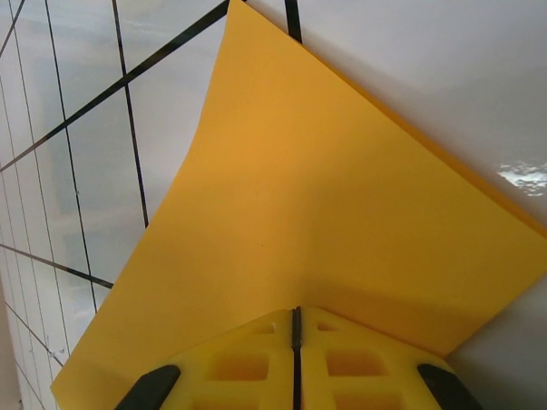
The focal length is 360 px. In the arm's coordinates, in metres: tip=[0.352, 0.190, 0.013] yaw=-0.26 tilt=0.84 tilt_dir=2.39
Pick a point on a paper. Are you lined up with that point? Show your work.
Paper: pixel (307, 199)
Going straight down, the gripper lands at: (305, 324)
Error right in the picture: about 0.003 m
Error up in the picture: about 0.034 m
Picture right, in the arm's axes = (cos(yaw), sin(yaw)) = (cos(-0.26), sin(-0.26)) = (0.966, -0.257)
Picture up, in the arm's axes = (-sin(yaw), cos(yaw)) = (0.257, 0.966)
Move = error right * picture right + error up * picture up = 0.003 * (0.966, -0.257) + 0.034 * (0.257, 0.966) = (0.012, 0.032) m
Goal = tip + move = (0.352, 0.190) + (0.012, 0.032) = (0.364, 0.222) m
Distance to move = sqrt(0.012^2 + 0.032^2) = 0.034 m
Lined up (within 0.02 m)? 0.034 >= 0.02, so no
